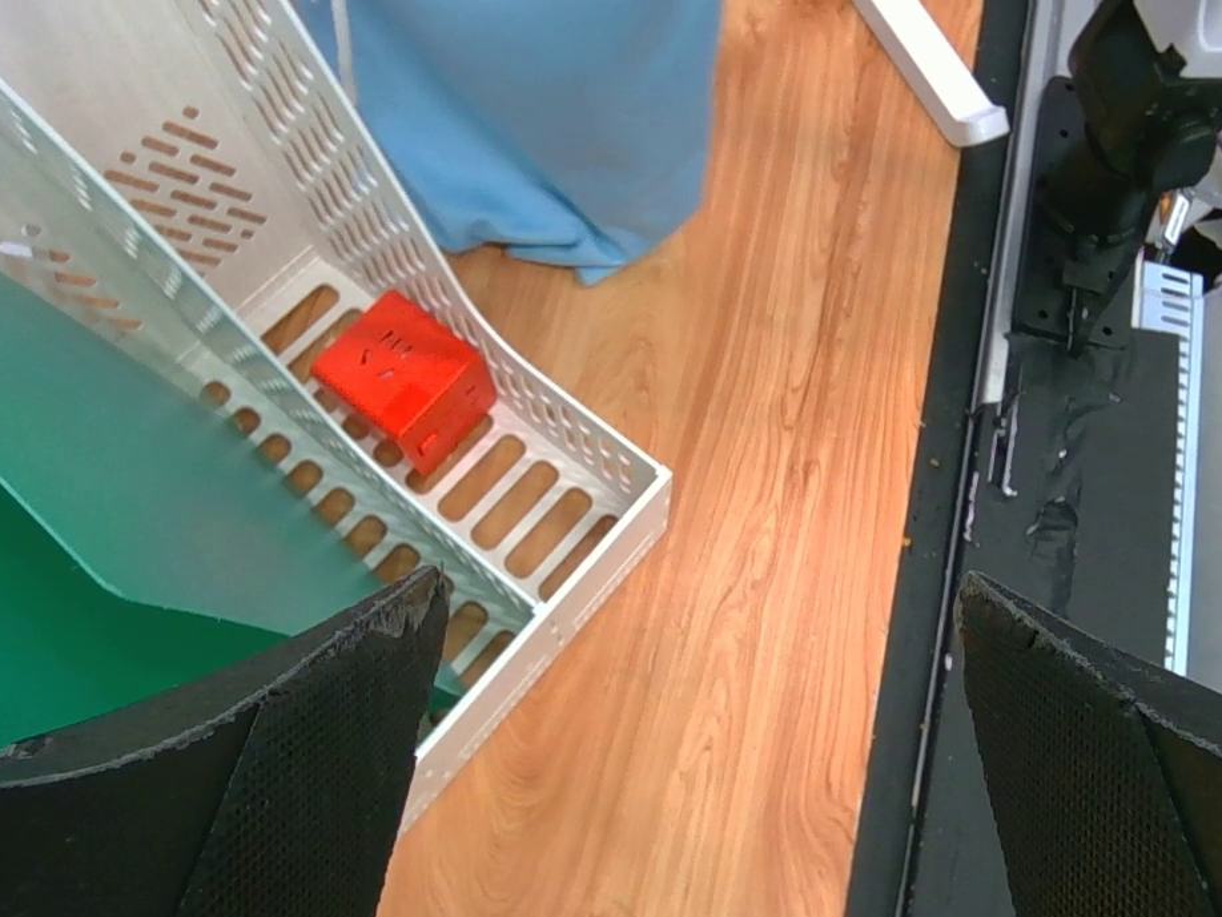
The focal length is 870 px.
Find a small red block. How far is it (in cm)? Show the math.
Pixel: (400, 364)
Edge pixels: (354, 325), (469, 432)
Span in pixels = √((469 − 354)² + (432 − 325)²) = 157 px
True span ≈ 7.6 cm
Distance = focal length × true span ÷ span in pixels = 870 × 7.6 ÷ 157 = 42.1 cm
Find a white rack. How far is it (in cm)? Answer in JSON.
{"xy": [127, 144], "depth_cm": 35.6}
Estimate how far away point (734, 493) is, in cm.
47.8
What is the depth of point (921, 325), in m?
0.52
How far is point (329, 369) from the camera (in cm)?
41.3
